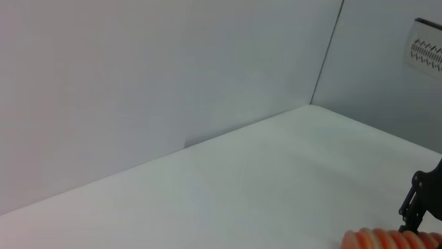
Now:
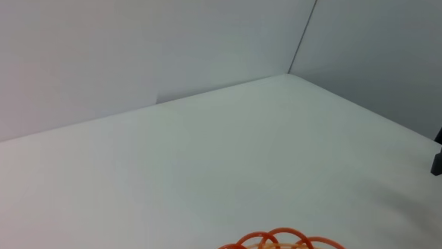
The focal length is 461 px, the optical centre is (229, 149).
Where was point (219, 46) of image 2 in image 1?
[240, 87]
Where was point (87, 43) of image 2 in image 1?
[115, 101]
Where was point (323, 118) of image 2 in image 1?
[347, 147]
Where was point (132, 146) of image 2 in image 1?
[162, 194]
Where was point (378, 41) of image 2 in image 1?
[397, 65]
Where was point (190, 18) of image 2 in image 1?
[209, 66]
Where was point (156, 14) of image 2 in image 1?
[177, 67]
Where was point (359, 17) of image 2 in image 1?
[376, 44]
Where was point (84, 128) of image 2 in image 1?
[116, 180]
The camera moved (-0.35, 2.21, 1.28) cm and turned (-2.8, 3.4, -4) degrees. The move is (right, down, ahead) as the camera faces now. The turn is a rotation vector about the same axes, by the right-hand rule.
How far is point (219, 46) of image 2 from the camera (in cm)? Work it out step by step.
In image 1: (240, 87)
Lens distortion: small
Without the rotation = (240, 87) rotated by (2.8, -3.4, 4) degrees = (218, 64)
Parallax in y = 64 - 46 = 18 px
Pixels from centre = 64 - 149 = -85 px
Depth = (focal length * move down - pixels from centre * move ahead) / parallax = (461 * 2.21 - (-85) * 1.28) / 18 = (1018.81 - (-108.8)) / 18 = 1127.61 / 18 = 62.6 cm
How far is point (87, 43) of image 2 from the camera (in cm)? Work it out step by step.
In image 1: (115, 101)
Lens distortion: small
Without the rotation = (115, 101) rotated by (2.8, -3.4, 4) degrees = (89, 68)
Parallax in y = 68 - 43 = 25 px
Pixels from centre = 68 - 149 = -81 px
Depth = (focal length * move down - pixels from centre * move ahead) / parallax = (461 * 2.21 - (-81) * 1.28) / 25 = (1018.81 - (-103.68)) / 25 = 1122.49 / 25 = 44.9 cm
